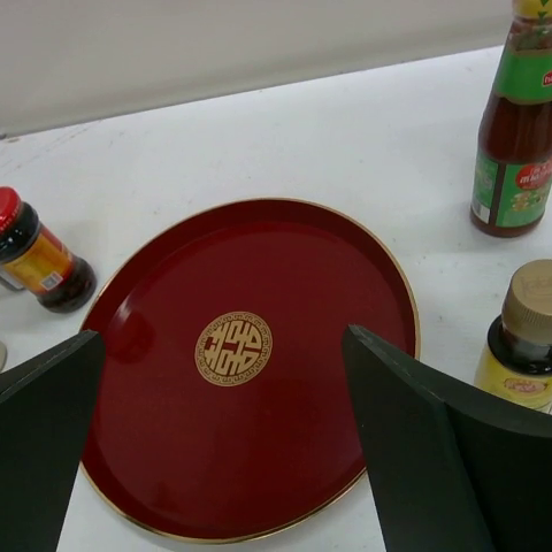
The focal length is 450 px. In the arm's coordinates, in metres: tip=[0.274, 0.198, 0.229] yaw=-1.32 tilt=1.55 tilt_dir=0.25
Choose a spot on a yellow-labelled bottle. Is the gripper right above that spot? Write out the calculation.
Yellow-labelled bottle: pixel (529, 347)
Spot straight below the gripper: (335, 485)
Gap right in the image ≈ 0.110 m
Gap up in the image ≈ 0.020 m
Image right, in the arm's axes = (cos(yaw), sin(yaw)) = (cos(-1.32), sin(-1.32)) = (0.248, -0.969)
Image up, in the arm's axes = (-sin(yaw), cos(yaw)) = (0.969, 0.248)
Move = gap right * image right + gap up * image up = 0.110 * (0.248, -0.969) + 0.020 * (0.969, 0.248) = (0.047, -0.102) m
Goal = tip + move = (0.274, 0.198) + (0.047, -0.102) = (0.321, 0.096) m
Length of the move = sqrt(0.047^2 + (-0.102)^2) = 0.112 m
Lined up (within 0.02 m)? 0.112 >= 0.02, so no
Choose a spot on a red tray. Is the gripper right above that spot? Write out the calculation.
Red tray: pixel (223, 442)
Spot straight below the gripper: (335, 485)
Gap right in the image ≈ -0.081 m
Gap up in the image ≈ 0.041 m
Image right, in the arm's axes = (cos(yaw), sin(yaw)) = (cos(-1.32), sin(-1.32)) = (0.248, -0.969)
Image up, in the arm's axes = (-sin(yaw), cos(yaw)) = (0.969, 0.248)
Move = gap right * image right + gap up * image up = -0.081 * (0.248, -0.969) + 0.041 * (0.969, 0.248) = (0.020, 0.089) m
Goal = tip + move = (0.274, 0.198) + (0.020, 0.089) = (0.294, 0.287) m
Length of the move = sqrt(0.020^2 + 0.089^2) = 0.091 m
Lined up (within 0.02 m)? 0.091 >= 0.02, so no
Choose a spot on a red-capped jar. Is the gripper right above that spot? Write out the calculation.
Red-capped jar: pixel (6, 232)
Spot straight below the gripper: (335, 485)
Gap right in the image ≈ -0.235 m
Gap up in the image ≈ 0.202 m
Image right, in the arm's axes = (cos(yaw), sin(yaw)) = (cos(-1.32), sin(-1.32)) = (0.248, -0.969)
Image up, in the arm's axes = (-sin(yaw), cos(yaw)) = (0.969, 0.248)
Move = gap right * image right + gap up * image up = -0.235 * (0.248, -0.969) + 0.202 * (0.969, 0.248) = (0.137, 0.278) m
Goal = tip + move = (0.274, 0.198) + (0.137, 0.278) = (0.411, 0.476) m
Length of the move = sqrt(0.137^2 + 0.278^2) = 0.310 m
Lined up (within 0.02 m)? 0.310 >= 0.02, so no
